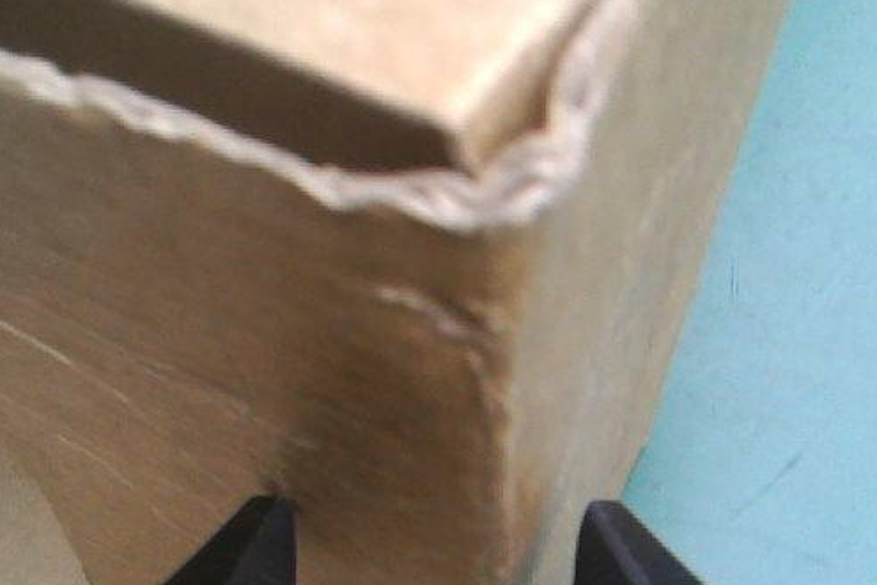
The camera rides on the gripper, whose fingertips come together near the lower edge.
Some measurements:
Query: Is the smooth teal-green cover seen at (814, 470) less than 300mm from where the fingers end?
Result: Yes.
